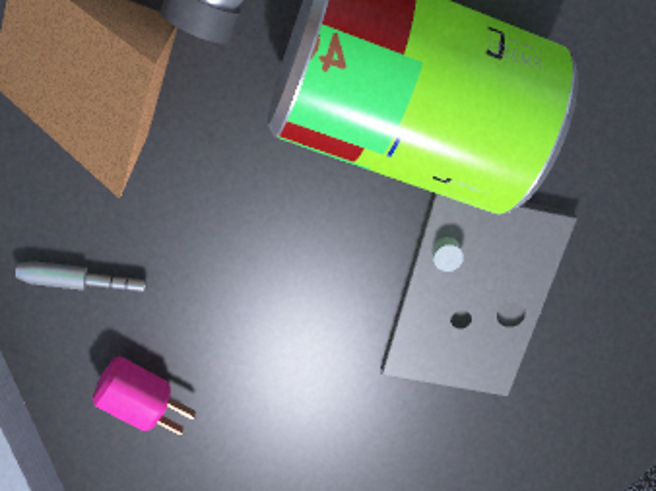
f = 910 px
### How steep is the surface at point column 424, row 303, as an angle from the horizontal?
0°.

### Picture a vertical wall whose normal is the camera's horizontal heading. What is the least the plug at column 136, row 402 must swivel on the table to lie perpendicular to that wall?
51°.

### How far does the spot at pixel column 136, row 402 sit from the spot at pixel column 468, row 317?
7 inches.

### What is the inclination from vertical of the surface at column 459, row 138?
85°.

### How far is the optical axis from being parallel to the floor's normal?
25°.

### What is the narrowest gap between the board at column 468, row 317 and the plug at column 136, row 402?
4 inches.

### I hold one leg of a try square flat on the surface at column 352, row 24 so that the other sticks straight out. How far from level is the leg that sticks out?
55°.

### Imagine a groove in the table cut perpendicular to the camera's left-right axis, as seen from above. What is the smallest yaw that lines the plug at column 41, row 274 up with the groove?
78°.

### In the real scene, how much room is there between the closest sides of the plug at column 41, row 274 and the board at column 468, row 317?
5 inches.

